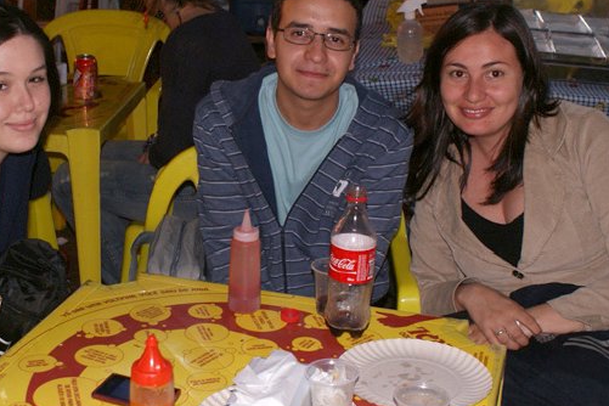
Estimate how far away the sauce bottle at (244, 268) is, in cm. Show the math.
Edges: (244, 210), (244, 313)
Physical size: about 16.5 cm
Apparent size = 313 - 210 = 103 px
Focal length: about 1040 px
Depth = focal length * physical size / apparent size = 1040 * 16.5 / 103 = 166.6 cm
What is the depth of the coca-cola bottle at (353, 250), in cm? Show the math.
Edges: (359, 185), (345, 332)
Physical size: about 22.3 cm
Apparent size = sqrt((359 - 345)^2 + (332 - 185)^2) = 148 px
Depth = focal length * physical size / apparent size = 1040 * 22.3 / 148 = 156.7 cm
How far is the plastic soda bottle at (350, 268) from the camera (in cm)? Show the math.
Edges: (359, 185), (345, 332)
Physical size: about 22.3 cm
Apparent size = sqrt((359 - 345)^2 + (332 - 185)^2) = 148 px
Depth = focal length * physical size / apparent size = 1040 * 22.3 / 148 = 156.7 cm
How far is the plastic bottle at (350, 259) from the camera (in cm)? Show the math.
Edges: (358, 185), (345, 332)
Physical size: about 22.3 cm
Apparent size = sqrt((358 - 345)^2 + (332 - 185)^2) = 148 px
Depth = focal length * physical size / apparent size = 1040 * 22.3 / 148 = 156.7 cm
